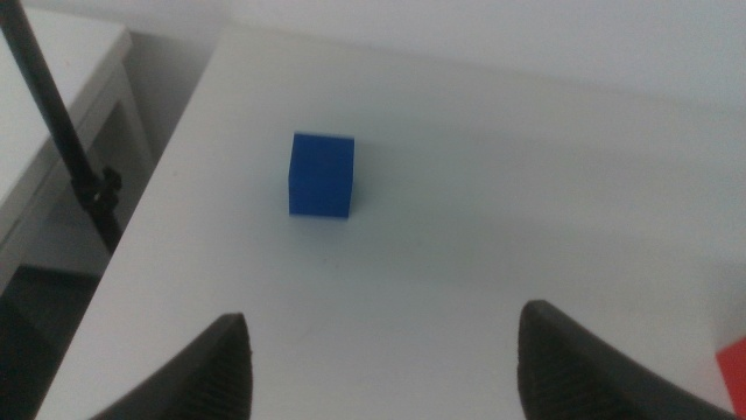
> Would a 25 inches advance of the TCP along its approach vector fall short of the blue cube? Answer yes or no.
No.
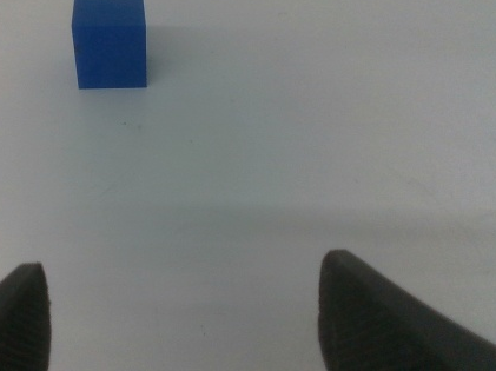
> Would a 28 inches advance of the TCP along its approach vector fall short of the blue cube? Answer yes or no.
No.
